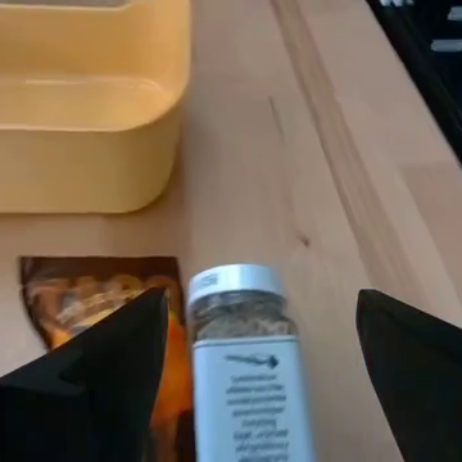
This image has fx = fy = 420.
> Which of the two gets the smaller horizontal pixel coordinate, the white cap seen at x=238, y=280 or the orange-brown packet seen at x=99, y=299?
The orange-brown packet.
> Sliding the orange-brown packet seen at x=99, y=299 straight sideways in the image until it meets the white cap seen at x=238, y=280, which direction would it travel: right or left?
Right.
